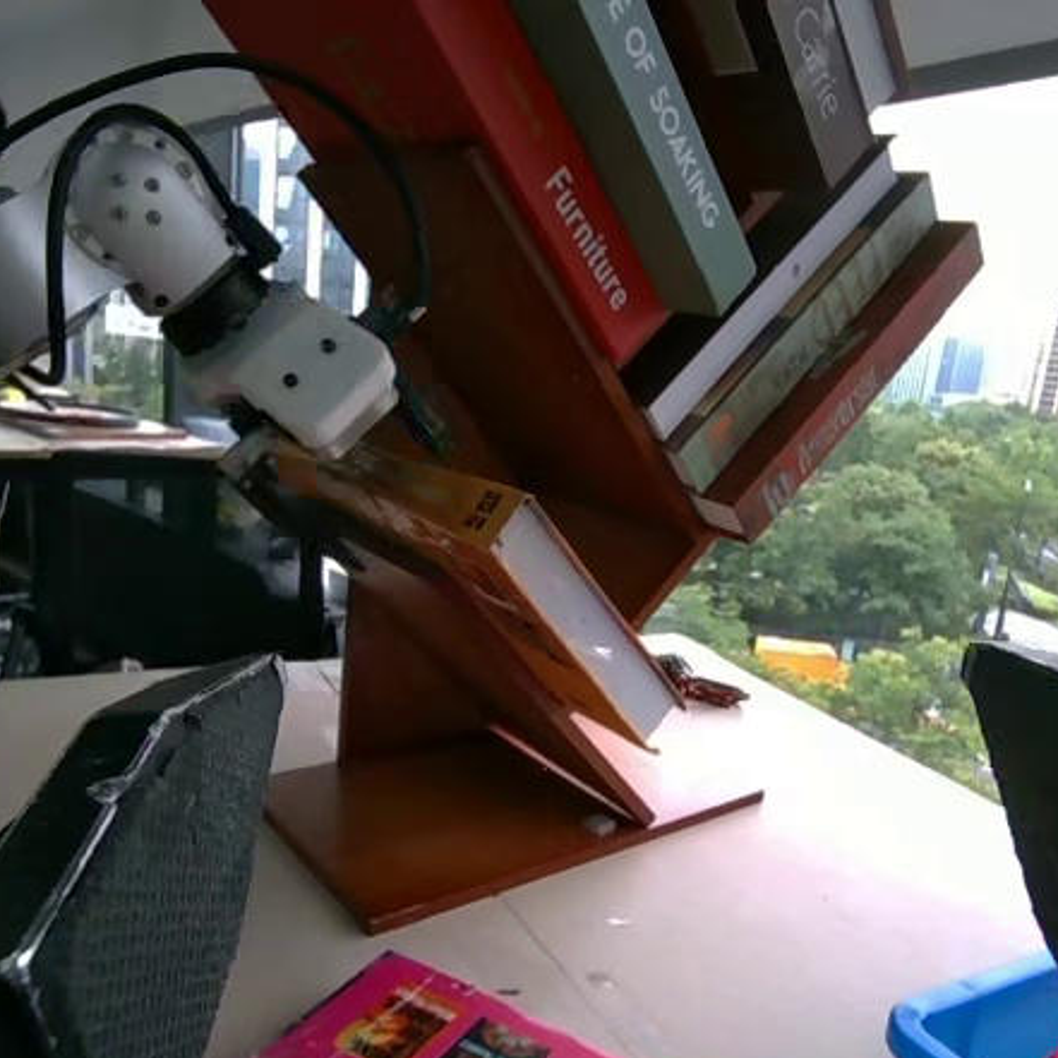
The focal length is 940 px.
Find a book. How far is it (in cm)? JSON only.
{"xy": [603, 53], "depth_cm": 34.3}
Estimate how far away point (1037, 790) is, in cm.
8.6
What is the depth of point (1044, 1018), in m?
0.34
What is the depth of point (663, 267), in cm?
40.6
